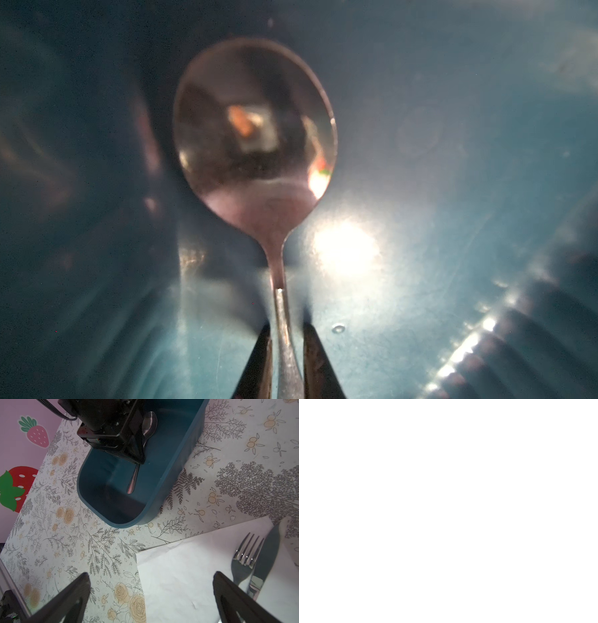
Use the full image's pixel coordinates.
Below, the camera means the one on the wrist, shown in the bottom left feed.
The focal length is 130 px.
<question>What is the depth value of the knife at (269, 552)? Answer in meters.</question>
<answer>0.153 meters</answer>
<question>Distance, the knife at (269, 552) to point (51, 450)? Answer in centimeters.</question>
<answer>60.2 centimeters</answer>
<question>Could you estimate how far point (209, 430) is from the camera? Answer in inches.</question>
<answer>8.5 inches</answer>
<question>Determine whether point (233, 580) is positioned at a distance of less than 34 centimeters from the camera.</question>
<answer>Yes</answer>
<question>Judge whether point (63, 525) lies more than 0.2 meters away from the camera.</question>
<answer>Yes</answer>
